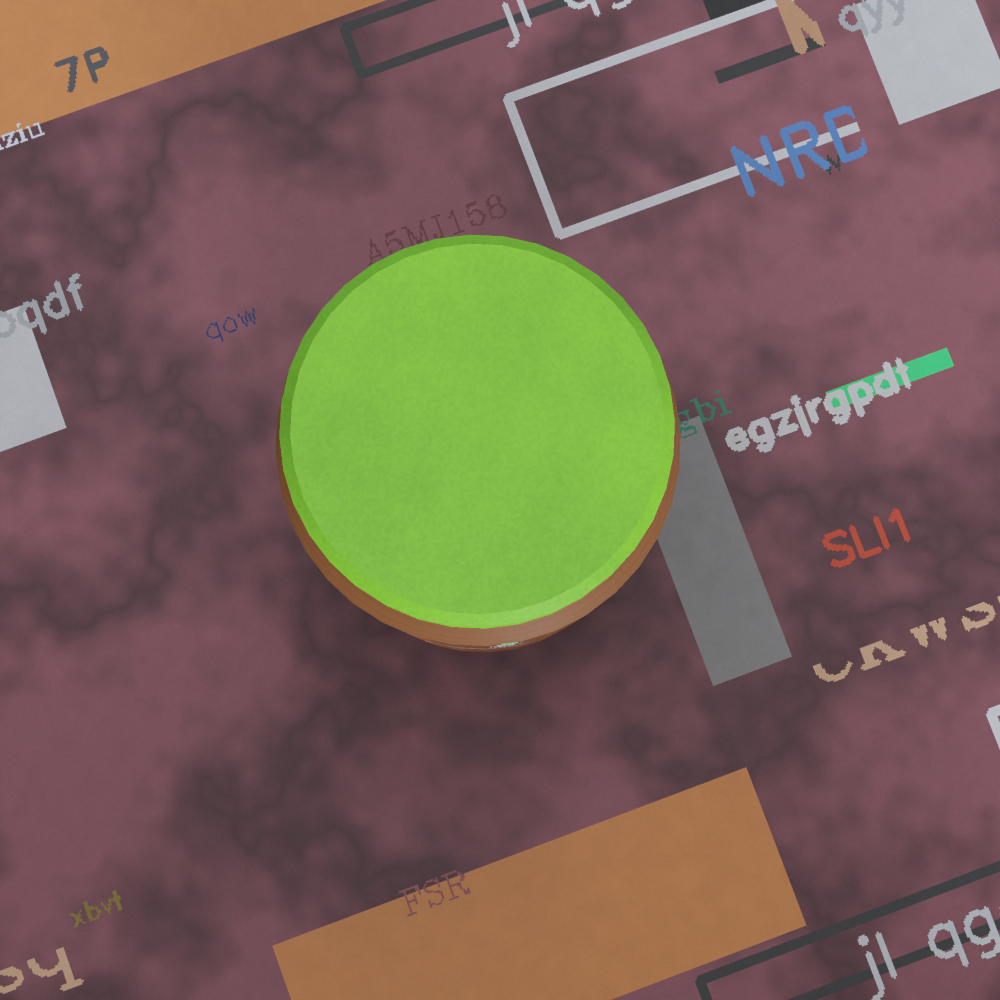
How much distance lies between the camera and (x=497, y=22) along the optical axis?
0.436m

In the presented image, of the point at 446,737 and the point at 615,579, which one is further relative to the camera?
the point at 446,737

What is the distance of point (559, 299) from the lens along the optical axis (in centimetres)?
29.6

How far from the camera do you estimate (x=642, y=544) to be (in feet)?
1.017

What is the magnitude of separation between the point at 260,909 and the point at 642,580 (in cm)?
11.7

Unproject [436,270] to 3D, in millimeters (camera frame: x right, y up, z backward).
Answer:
(-10, 38, -296)

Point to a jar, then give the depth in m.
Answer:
(477, 442), 0.293 m

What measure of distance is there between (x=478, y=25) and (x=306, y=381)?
0.173 meters

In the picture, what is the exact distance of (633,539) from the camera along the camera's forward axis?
0.293 m

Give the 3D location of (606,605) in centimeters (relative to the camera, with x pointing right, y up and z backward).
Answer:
(2.5, -2.5, -42.2)

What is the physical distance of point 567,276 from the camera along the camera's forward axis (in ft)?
0.971

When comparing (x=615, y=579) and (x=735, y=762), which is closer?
(x=615, y=579)

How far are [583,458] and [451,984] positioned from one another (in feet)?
0.561

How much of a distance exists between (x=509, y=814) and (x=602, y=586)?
12.4cm

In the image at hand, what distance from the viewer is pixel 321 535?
0.292 m

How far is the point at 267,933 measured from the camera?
41.5 centimetres

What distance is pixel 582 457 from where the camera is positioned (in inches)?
11.54

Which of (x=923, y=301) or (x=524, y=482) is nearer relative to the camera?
(x=524, y=482)
